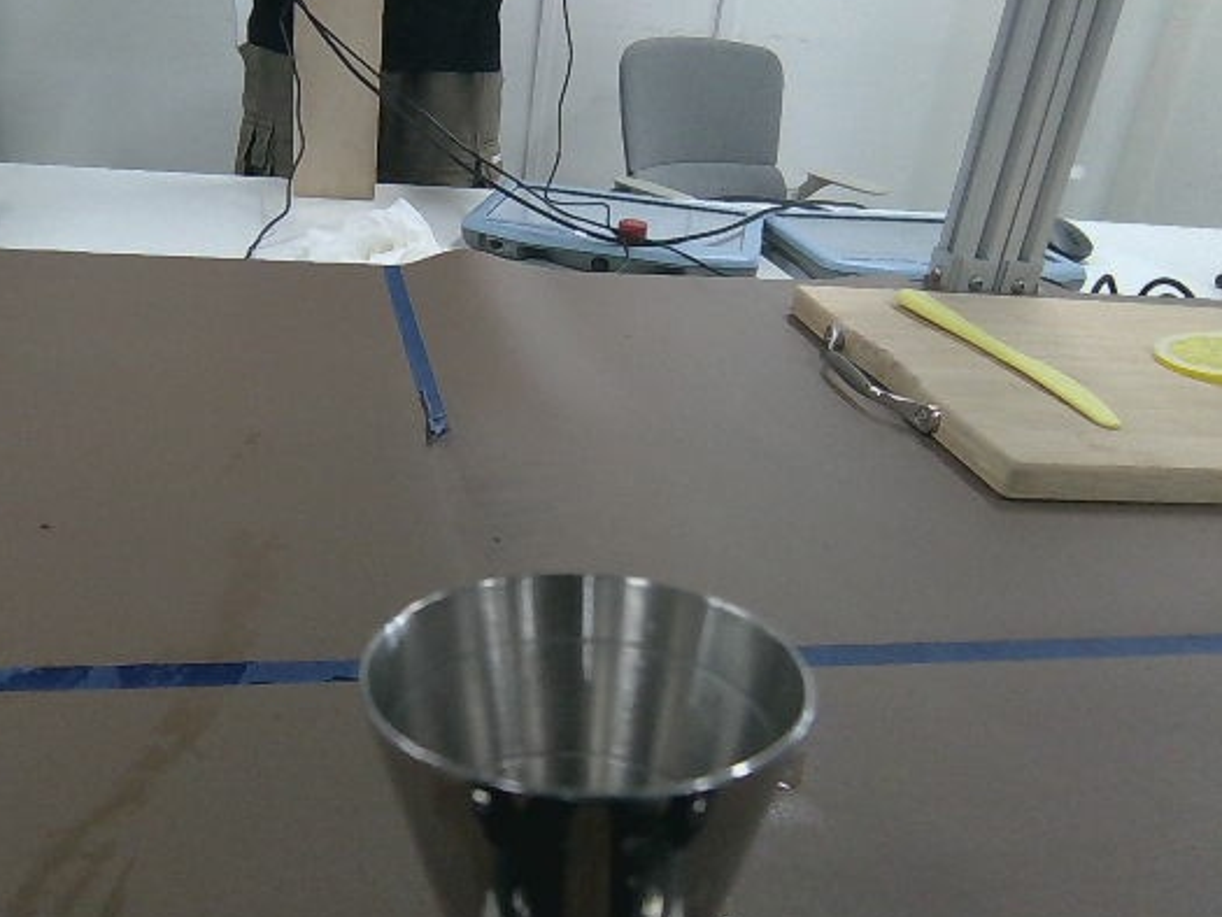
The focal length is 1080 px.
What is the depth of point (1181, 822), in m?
0.287
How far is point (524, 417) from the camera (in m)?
0.488
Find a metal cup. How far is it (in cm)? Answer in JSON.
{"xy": [590, 731], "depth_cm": 21.0}
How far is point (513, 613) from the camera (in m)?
0.214
